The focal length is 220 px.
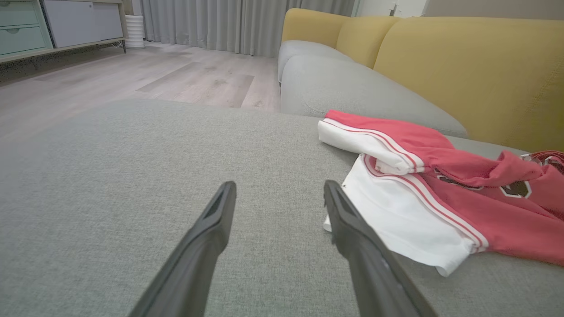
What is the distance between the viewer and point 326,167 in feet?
0.908

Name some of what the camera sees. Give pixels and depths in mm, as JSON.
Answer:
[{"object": "white sleeve", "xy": [387, 205], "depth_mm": 213}]

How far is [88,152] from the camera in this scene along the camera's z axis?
0.253 metres

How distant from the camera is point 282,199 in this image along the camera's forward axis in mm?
223

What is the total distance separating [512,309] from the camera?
162 millimetres

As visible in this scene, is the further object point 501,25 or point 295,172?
point 501,25

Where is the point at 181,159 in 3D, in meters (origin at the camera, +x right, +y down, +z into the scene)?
(-0.118, 0.002, 0.257)

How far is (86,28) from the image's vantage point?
6.031 feet

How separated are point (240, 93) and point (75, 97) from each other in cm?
103.9

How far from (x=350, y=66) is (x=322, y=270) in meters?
1.273

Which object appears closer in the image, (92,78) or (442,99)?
(442,99)

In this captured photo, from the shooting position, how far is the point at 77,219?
6.90 inches

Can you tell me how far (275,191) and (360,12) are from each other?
3441 millimetres

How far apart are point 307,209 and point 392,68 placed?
137.9 cm

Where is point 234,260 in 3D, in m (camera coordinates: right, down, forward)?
(-0.037, 0.079, 0.166)

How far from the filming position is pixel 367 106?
663 mm

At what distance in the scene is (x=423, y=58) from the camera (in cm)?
102.6

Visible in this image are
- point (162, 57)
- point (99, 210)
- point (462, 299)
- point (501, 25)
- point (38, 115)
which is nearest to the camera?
point (462, 299)
